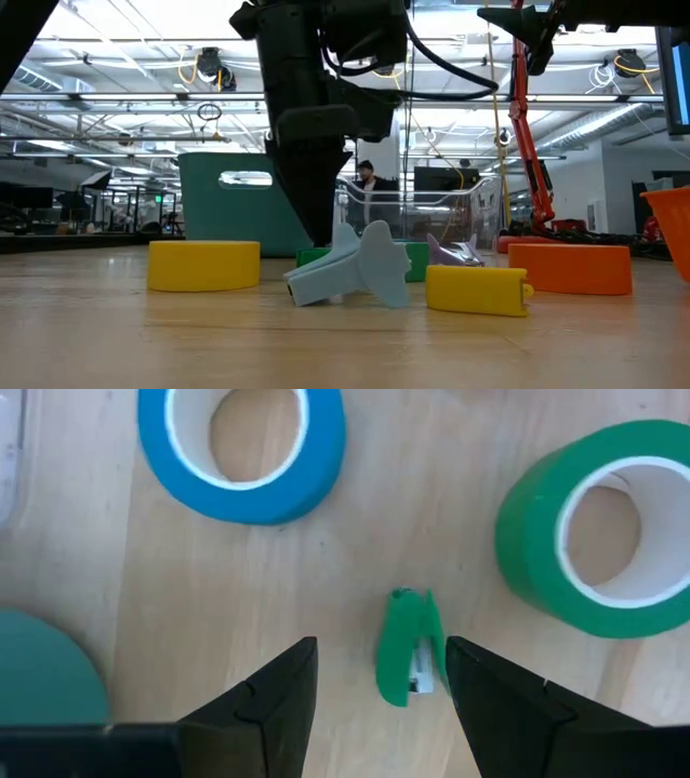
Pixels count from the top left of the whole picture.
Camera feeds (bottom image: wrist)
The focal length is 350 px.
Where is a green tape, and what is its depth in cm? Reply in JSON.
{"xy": [599, 530], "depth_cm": 12.2}
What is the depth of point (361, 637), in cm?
13.3
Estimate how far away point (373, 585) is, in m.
0.13
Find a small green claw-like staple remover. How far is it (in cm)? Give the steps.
Location: (409, 649)
Endpoints: (411, 588), (411, 692)
Apparent size = 692 − 588 = 104 px
Real size ≈ 3.5 cm
Distance from the camera = focal length × real size / apparent size = 350 × 3.5 / 104 = 11.8 cm
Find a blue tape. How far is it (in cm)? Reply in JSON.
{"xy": [242, 437], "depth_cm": 12.7}
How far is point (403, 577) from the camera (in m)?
0.13
